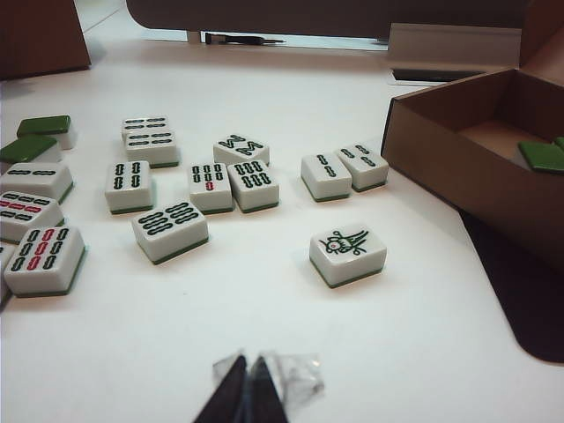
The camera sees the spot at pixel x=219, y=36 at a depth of 0.683 m.
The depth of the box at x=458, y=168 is 0.325 m.
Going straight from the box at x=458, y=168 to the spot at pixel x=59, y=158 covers 0.357 m.
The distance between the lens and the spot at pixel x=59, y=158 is 0.378 m.
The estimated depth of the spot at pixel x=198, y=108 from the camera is 0.482 m.
